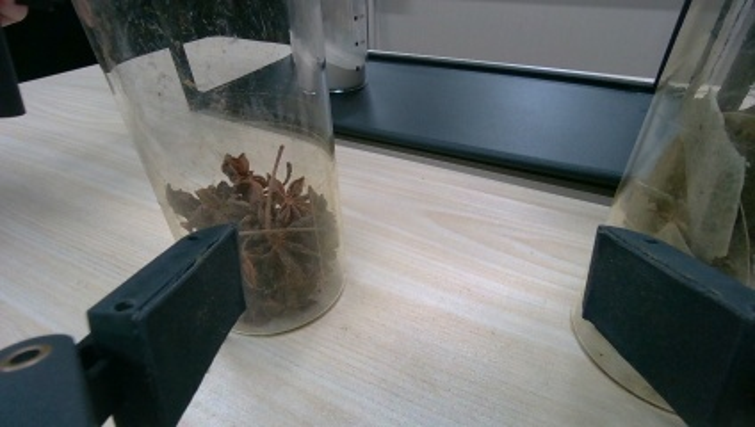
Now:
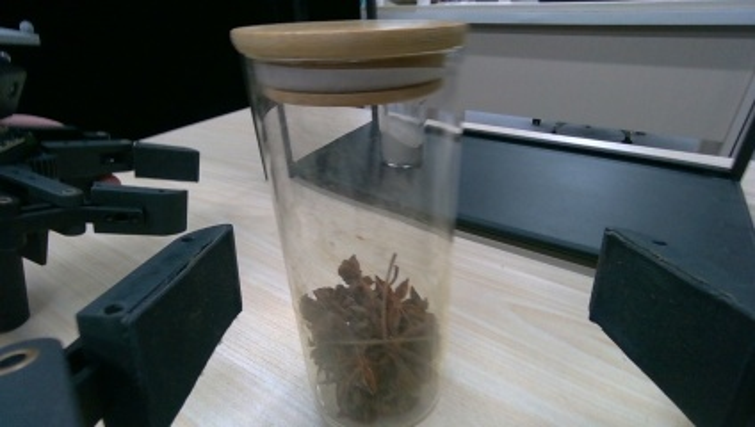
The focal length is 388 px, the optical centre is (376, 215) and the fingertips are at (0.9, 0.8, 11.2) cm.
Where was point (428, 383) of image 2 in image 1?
[322, 280]
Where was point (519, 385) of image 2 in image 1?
[424, 281]
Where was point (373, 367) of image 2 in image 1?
[254, 260]
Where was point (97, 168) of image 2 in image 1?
out of view
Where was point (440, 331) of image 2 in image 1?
[335, 226]
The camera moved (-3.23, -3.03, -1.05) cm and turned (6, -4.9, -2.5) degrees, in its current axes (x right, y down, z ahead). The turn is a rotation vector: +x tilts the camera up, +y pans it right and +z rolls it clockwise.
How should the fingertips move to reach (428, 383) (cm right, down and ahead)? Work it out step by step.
In image 1: (322, 280)
Lens distortion: small
Corrected for the turn = (322, 280) rotated by (-6, 4.9, 2.5) degrees = (351, 320)
Parallax in x = 351 - 428 = -77 px
Pixels from centre = 351 - 376 = -25 px
Depth = (focal length * move right - pixels from centre * move ahead) / parallax = (388 * (-3.23) - (-25) * (-1.05)) / (-77) = (-1253.24 - 26.25) / (-77) = -1279.49 / (-77) = 16.6 cm
Right of the camera = (x - centre x) * depth / focal length = (428 - 376) * 16.6 / 388 = 2.2 cm
Down from the camera = (y - centre y) * depth / focal length = (383 - 215) * 16.6 / 388 = 7.2 cm
From the fingertips = (right, down, depth) - fingertips = (2.2, 7.2, 16.6) - (0.9, 0.8, 11.2) = (1.3, 6.4, 5.4) cm
Between the fingers? no
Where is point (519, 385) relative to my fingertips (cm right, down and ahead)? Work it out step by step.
In image 1: (424, 281)
Lens distortion: small
Corrected for the turn = (424, 281) rotated by (-6, 4.9, 2.5) degrees = (456, 328)
Parallax in x = 456 - 519 = -63 px
Pixels from centre = 456 - 376 = 80 px
Depth = (focal length * move right - pixels from centre * move ahead) / parallax = (388 * (-3.23) - 80 * (-1.05)) / (-63) = (-1253.24 - (-84)) / (-63) = -1169.24 / (-63) = 18.6 cm
Right of the camera = (x - centre x) * depth / focal length = (519 - 376) * 18.6 / 388 = 6.9 cm
Down from the camera = (y - centre y) * depth / focal length = (385 - 215) * 18.6 / 388 = 8.1 cm
From the fingertips = (right, down, depth) - fingertips = (6.9, 8.1, 18.6) - (0.9, 0.8, 11.2) = (6.0, 7.3, 7.4) cm
Between the fingers? no
